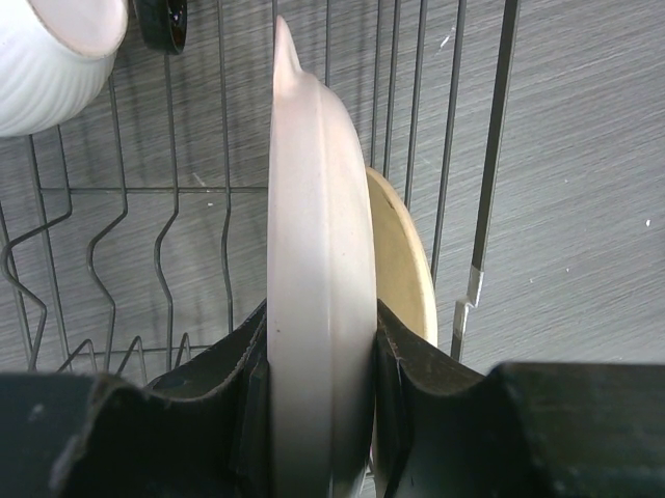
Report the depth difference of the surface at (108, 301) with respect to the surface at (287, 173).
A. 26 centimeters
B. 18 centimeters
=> B.
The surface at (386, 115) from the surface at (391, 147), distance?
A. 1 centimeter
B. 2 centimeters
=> B.
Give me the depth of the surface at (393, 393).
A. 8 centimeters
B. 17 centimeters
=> A.
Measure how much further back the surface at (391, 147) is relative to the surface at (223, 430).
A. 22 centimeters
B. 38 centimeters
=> A.
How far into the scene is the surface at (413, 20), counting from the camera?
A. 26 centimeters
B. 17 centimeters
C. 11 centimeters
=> A.
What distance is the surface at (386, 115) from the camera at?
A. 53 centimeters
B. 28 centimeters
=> B.
